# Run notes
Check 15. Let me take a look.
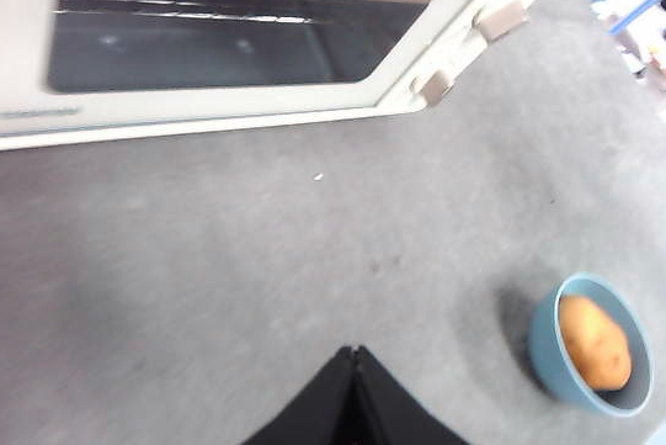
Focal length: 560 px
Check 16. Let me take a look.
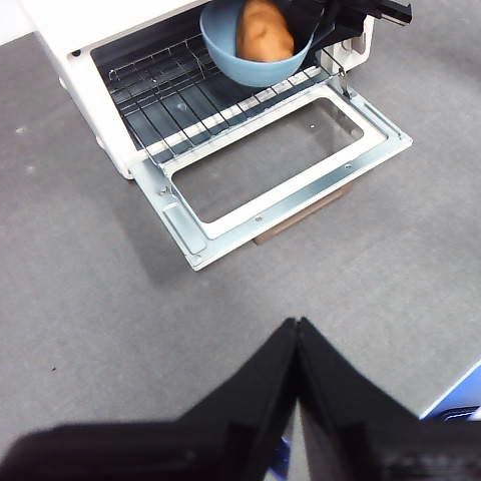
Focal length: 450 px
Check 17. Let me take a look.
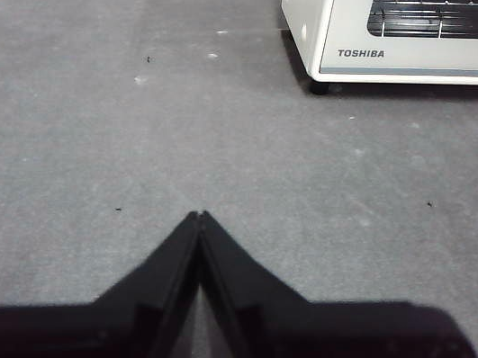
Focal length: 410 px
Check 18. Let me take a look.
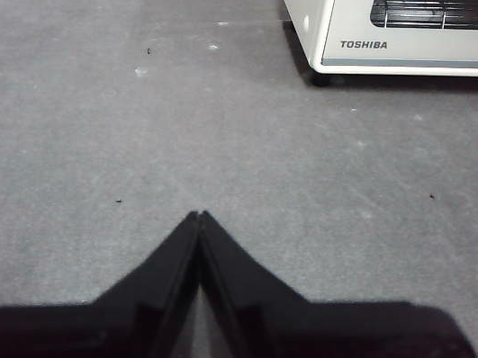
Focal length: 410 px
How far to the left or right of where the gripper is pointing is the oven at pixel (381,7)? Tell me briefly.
15.2 centimeters to the right.
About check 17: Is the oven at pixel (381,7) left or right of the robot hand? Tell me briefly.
Hmm, right.
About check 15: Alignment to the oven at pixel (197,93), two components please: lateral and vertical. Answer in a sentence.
That's 9.7 centimeters to the left and 4.2 centimeters up.
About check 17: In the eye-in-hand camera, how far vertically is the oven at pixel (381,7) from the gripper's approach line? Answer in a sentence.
You need 5.7 centimeters up.
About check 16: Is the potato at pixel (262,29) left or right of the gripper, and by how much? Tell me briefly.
About 3.7 centimeters to the left.
